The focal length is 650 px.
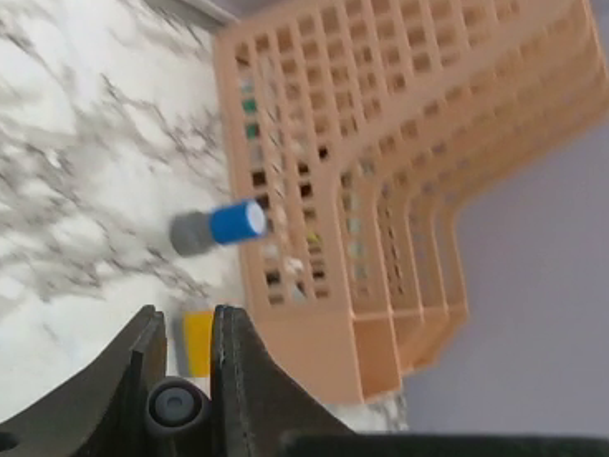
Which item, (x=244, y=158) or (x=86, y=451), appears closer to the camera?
(x=86, y=451)

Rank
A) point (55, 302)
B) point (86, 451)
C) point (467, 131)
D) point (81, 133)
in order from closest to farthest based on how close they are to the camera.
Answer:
point (86, 451) < point (55, 302) < point (81, 133) < point (467, 131)

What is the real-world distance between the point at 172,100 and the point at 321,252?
0.534 ft

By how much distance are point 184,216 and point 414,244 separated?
31.4 centimetres

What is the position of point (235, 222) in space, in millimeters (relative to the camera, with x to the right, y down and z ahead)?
(-47, -4, 435)

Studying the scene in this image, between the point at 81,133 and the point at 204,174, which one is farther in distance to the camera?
the point at 204,174

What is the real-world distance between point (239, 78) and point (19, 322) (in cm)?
29.7

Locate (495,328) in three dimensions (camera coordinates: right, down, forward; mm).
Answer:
(217, 115, 775)

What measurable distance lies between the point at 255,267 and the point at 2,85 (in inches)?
9.70

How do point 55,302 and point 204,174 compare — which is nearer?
point 55,302

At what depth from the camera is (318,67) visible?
514mm

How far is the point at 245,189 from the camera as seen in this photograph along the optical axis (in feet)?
1.754

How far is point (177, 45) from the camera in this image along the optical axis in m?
0.513

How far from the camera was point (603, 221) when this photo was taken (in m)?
0.733

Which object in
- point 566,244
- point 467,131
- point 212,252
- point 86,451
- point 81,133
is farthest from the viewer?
point 566,244

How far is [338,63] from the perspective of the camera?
50.5 cm

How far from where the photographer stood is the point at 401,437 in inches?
1.39

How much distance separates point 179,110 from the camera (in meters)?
0.498

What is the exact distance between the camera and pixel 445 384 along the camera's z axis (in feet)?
2.611

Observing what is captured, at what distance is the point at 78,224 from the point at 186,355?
0.390 feet

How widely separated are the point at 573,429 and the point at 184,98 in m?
0.547

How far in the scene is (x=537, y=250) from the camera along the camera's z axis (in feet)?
2.496

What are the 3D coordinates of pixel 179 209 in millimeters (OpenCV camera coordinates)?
(-92, -14, 472)
